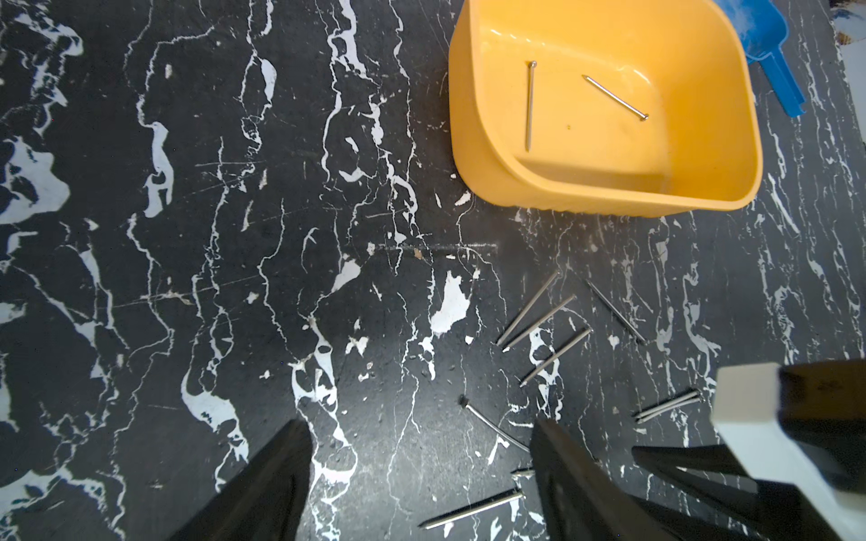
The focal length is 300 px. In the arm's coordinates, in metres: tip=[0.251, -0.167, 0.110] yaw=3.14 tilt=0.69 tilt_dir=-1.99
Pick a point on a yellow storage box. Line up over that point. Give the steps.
Yellow storage box: at (492, 178)
Going straight down, the gripper lands at: (374, 376)
Error right in the picture ~ 0.061 m
Error up in the picture ~ 0.110 m
Picture right, in the arm's axes = (cos(yaw), sin(yaw)) = (cos(3.14), sin(3.14)) = (-1.000, 0.002)
Picture up, in the arm's axes = (-sin(yaw), cos(yaw)) = (-0.002, -1.000)
Move = error right * picture right + error up * picture up = 0.061 * (-1.000, 0.002) + 0.110 * (-0.002, -1.000) = (-0.061, -0.110) m
Goal = tip + move = (0.251, -0.167) + (-0.061, -0.110) = (0.190, -0.277) m
Length of the move = sqrt((-0.061)**2 + (-0.110)**2) = 0.126 m
Lined up to begin with (within 0.02 m)? 0.126 >= 0.02, so no
